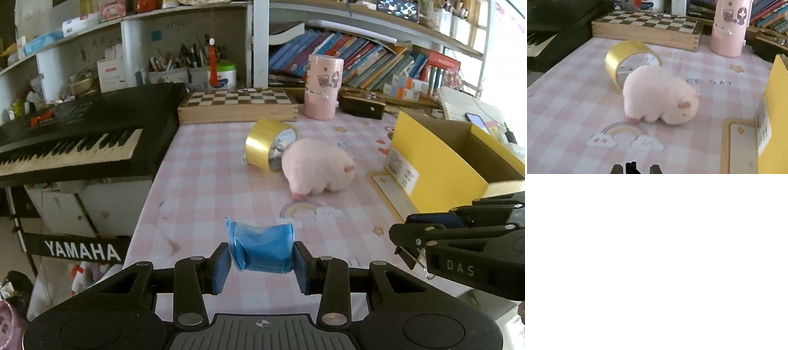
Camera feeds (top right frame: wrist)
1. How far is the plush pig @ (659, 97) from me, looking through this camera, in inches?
11.7 in
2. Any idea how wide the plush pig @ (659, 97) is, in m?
0.106 m
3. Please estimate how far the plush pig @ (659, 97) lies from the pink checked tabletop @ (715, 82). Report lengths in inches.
7.1 in
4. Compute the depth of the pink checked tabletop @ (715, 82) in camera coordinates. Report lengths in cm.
41.9 cm
